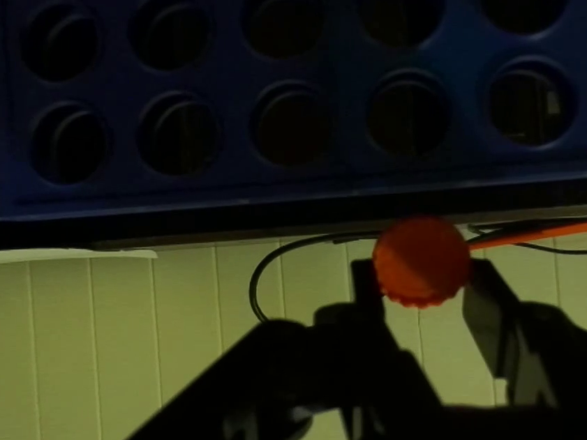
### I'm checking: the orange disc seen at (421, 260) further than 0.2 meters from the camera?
No

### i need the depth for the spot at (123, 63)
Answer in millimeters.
159 millimeters

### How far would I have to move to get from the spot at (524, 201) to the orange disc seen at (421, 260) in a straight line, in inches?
7.4 inches

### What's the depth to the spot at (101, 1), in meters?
0.161 meters

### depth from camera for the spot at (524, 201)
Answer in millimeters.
308 millimeters

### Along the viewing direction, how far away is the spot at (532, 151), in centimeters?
13.9 centimeters

